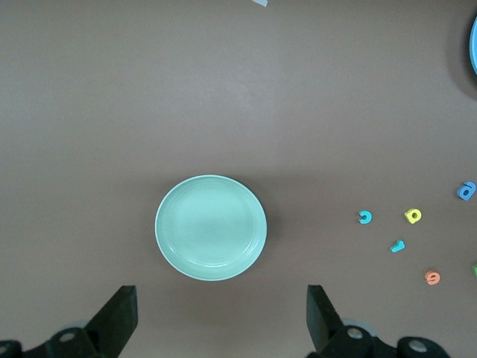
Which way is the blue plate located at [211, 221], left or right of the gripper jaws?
left
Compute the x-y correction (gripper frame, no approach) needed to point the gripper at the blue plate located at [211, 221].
4.5 cm to the left; 4.2 cm down
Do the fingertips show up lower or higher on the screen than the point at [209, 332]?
higher
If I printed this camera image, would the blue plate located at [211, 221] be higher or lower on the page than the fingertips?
higher
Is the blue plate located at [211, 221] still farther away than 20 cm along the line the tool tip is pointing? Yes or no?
yes
